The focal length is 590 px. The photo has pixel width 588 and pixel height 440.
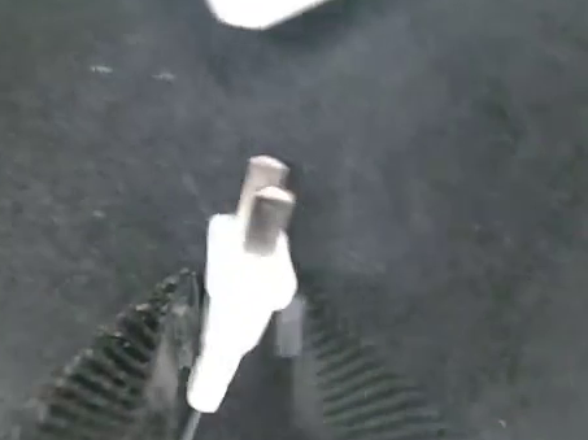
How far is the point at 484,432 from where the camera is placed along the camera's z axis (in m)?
0.146

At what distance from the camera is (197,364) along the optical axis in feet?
0.386

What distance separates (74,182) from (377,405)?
0.065m

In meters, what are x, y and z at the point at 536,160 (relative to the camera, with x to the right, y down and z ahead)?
(0.048, -0.012, 0.122)

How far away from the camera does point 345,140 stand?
0.113 meters

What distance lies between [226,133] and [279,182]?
0.046 ft

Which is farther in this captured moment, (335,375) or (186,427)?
(186,427)

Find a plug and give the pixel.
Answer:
(245, 261)

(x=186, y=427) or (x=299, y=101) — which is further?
(x=186, y=427)

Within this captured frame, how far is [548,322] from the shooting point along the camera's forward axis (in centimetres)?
13.8

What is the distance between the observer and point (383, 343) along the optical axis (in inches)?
5.18

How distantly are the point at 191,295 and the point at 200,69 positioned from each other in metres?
0.043

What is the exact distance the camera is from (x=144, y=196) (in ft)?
0.359

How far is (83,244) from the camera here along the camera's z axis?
0.110 m

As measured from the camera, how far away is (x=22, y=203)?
4.15 inches

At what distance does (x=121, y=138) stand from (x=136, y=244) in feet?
0.069

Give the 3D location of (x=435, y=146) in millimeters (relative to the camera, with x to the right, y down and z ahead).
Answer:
(27, -14, 117)
